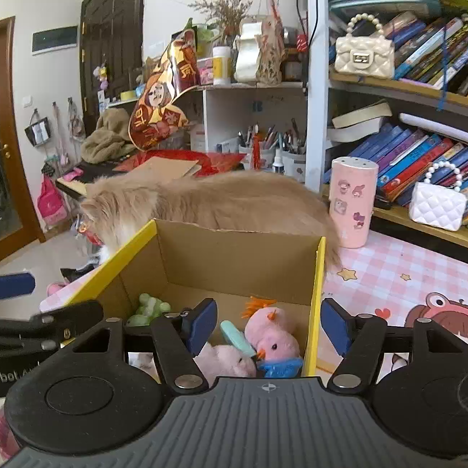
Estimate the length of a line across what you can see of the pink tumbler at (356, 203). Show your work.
True size ≈ 8.5 cm
Endpoints: (328, 200), (373, 205)
Size in pixels = sqrt((373 - 328)^2 + (205 - 200)^2) = 45 px
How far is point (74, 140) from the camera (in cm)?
185.6
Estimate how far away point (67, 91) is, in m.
1.614
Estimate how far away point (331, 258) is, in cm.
46.9
